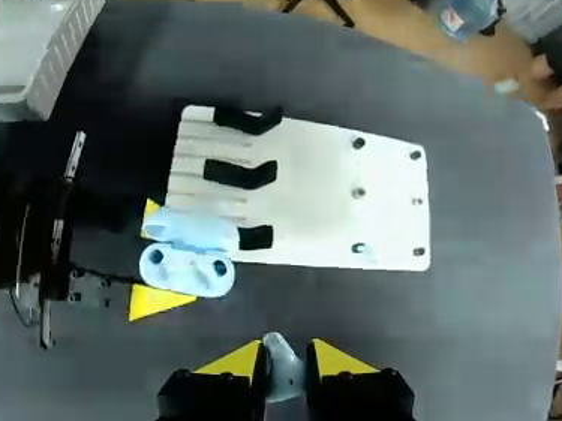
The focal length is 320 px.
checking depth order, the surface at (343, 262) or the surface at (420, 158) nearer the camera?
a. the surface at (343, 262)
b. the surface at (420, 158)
a

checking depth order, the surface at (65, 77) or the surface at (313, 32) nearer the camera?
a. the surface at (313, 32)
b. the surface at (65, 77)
b

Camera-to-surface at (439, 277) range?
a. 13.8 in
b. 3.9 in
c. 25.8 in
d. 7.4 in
a

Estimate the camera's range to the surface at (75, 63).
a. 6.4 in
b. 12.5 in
b

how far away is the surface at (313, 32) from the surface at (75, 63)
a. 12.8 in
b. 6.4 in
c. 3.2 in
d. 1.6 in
a

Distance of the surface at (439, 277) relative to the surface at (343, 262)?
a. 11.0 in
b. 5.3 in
b

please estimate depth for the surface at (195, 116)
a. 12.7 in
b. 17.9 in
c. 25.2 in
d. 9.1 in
a

